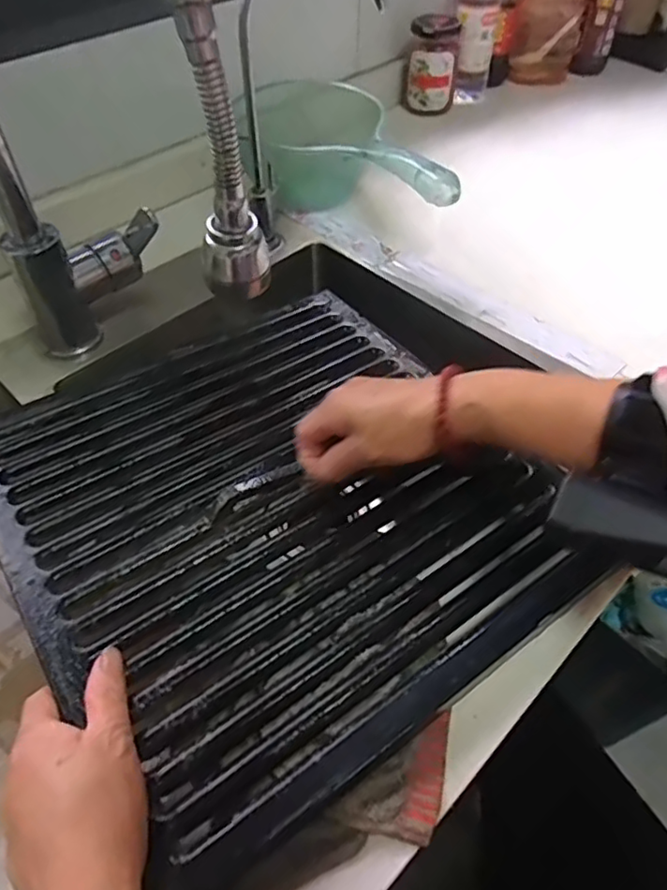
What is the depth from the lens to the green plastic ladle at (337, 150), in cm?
61.1
